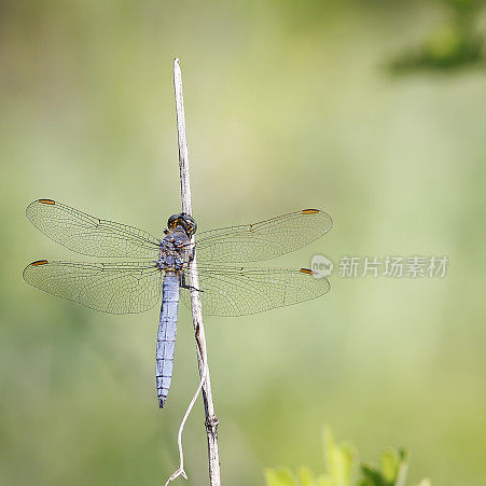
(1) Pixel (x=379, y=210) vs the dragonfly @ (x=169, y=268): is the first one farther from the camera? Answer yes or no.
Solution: Yes.
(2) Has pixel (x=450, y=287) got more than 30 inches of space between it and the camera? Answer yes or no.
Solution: No.
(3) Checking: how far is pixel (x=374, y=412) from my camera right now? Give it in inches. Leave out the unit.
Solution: 16.1
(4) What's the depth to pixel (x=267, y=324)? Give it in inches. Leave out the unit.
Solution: 16.9
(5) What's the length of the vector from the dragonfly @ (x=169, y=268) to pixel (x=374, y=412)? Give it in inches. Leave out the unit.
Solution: 5.0
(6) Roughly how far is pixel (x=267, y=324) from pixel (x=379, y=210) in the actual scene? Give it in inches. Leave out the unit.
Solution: 2.2
